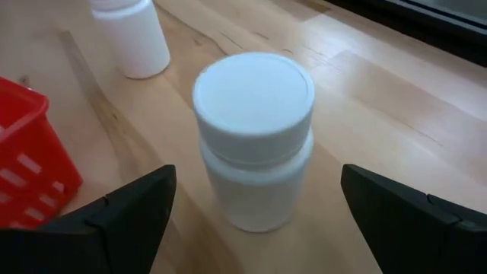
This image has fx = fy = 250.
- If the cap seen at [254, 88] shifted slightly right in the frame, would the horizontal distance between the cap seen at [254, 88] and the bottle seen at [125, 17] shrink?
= no
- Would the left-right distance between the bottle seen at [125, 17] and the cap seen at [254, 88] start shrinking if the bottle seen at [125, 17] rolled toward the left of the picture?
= no
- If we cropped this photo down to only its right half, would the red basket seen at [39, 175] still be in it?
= no
